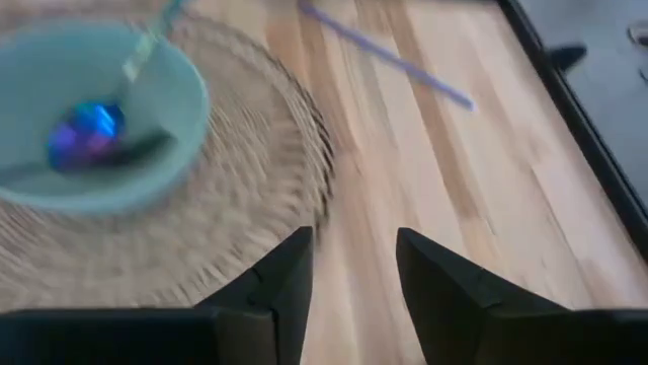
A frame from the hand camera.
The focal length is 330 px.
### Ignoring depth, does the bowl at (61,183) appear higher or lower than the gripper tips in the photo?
higher

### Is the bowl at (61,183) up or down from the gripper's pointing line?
down

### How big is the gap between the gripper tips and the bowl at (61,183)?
approximately 24.6 cm

